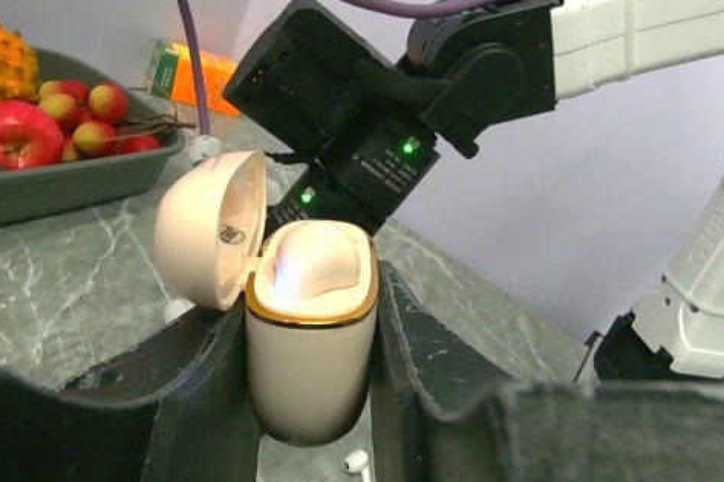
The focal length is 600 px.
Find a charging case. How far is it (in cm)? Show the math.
Location: (309, 280)
Endpoints: (203, 162), (363, 404)
Size in pixels = √((363 - 203)² + (404 - 162)²) = 290 px
Physical size ≈ 5.0 cm
Distance from the camera = focal length × physical size / size in pixels = 600 × 5.0 / 290 = 10.3 cm
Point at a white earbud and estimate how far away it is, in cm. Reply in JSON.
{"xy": [357, 462], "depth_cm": 41.9}
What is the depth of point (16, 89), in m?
0.589
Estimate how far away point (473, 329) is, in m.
0.665
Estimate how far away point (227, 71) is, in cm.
91.5
